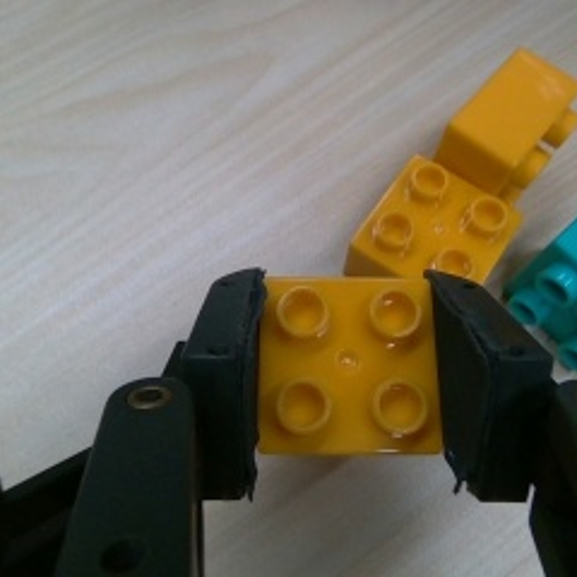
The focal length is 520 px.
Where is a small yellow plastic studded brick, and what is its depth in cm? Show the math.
Pixel: (349, 395)
Edge pixels: (349, 280), (349, 453)
Apparent size = 453 − 280 = 173 px
True size ≈ 2.9 cm
Depth = focal length × true size ÷ apparent size = 520 × 2.9 ÷ 173 = 8.7 cm
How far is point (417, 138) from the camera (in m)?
0.158
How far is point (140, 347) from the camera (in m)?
0.136
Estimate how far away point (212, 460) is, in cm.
7.7
